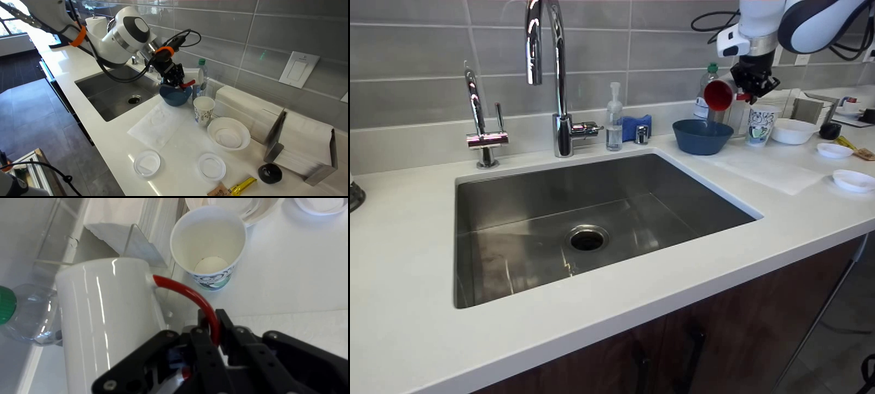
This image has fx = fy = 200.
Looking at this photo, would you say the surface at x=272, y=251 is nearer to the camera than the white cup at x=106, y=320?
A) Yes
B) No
B) No
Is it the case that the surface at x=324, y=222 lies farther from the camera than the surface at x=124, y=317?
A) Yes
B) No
A) Yes
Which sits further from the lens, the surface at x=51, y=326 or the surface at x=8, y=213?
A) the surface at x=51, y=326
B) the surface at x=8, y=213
B) the surface at x=8, y=213
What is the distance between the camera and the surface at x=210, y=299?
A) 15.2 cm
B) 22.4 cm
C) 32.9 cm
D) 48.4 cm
C) 32.9 cm
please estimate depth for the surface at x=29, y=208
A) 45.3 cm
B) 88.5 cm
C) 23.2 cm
C) 23.2 cm
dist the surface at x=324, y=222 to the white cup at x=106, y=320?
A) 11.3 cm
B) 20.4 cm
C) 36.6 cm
C) 36.6 cm
